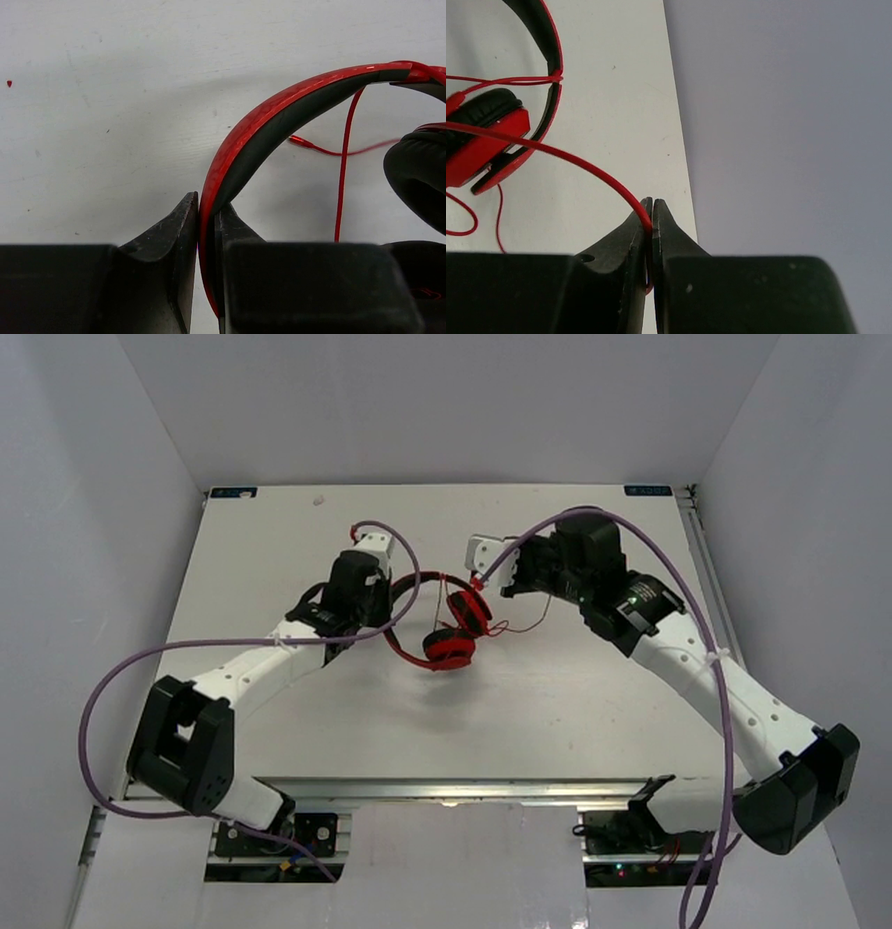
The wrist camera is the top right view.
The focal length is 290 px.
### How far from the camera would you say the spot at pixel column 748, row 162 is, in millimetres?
580

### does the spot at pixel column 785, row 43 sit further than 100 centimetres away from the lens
No

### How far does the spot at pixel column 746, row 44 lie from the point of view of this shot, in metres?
0.534

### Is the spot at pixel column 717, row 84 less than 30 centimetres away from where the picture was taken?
No

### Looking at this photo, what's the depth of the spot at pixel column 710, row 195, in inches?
25.7

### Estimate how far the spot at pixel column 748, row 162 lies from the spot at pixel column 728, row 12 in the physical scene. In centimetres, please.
28.3

